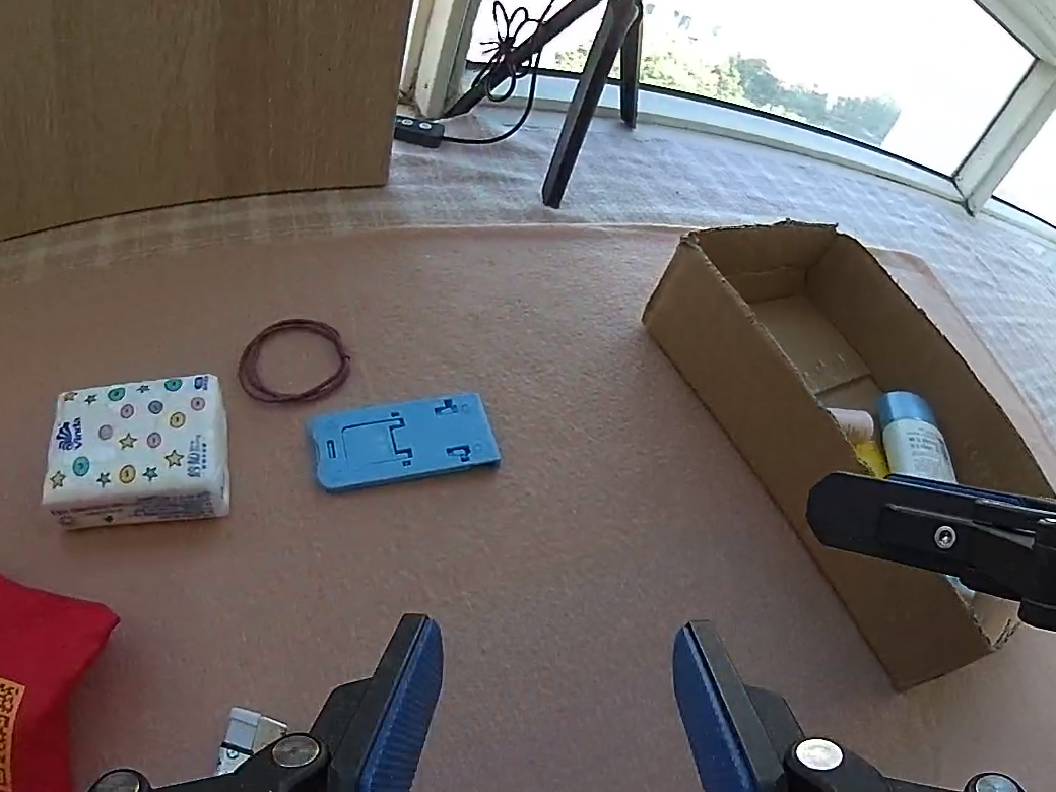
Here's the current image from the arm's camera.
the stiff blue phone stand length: 0.078m
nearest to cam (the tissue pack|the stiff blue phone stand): the tissue pack
